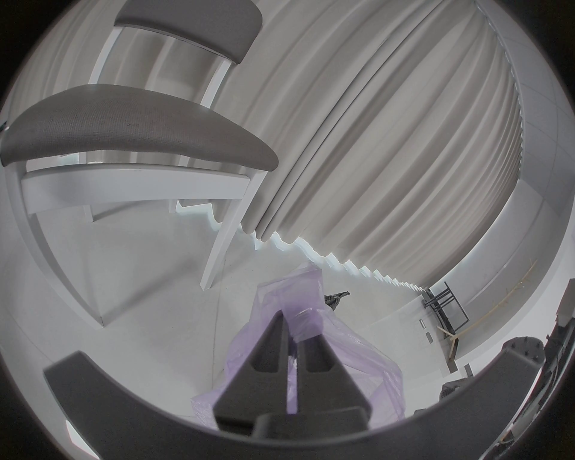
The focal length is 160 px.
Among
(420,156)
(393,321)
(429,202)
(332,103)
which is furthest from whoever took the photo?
(393,321)

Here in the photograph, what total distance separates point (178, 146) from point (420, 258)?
1706mm

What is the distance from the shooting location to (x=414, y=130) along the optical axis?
0.51 meters

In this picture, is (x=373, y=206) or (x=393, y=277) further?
(x=393, y=277)

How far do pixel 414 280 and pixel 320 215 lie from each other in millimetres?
1593

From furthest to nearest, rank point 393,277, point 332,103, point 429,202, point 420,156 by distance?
point 393,277 → point 429,202 → point 420,156 → point 332,103

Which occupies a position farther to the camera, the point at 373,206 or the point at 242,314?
the point at 373,206

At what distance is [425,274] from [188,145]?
2235 mm

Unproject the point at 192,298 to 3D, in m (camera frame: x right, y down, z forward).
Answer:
(-0.287, 0.207, 0.408)

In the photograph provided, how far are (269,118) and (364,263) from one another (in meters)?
1.03

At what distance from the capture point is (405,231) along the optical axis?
0.89 metres

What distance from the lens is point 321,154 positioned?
0.52 metres

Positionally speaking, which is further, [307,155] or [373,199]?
[373,199]

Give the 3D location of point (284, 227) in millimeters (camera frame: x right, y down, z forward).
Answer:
(-12, -16, 797)

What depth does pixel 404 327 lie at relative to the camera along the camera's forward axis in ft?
2.93

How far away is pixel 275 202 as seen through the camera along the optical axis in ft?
2.10

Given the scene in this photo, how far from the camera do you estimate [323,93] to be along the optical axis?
39.8cm

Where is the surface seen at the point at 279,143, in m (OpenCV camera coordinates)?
(-0.024, -0.313, 0.516)

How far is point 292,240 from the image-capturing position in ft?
2.72

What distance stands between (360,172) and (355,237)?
0.40 m

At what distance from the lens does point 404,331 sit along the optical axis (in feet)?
2.80

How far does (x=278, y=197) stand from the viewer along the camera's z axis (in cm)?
62.4

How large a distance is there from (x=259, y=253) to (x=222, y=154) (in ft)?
1.99
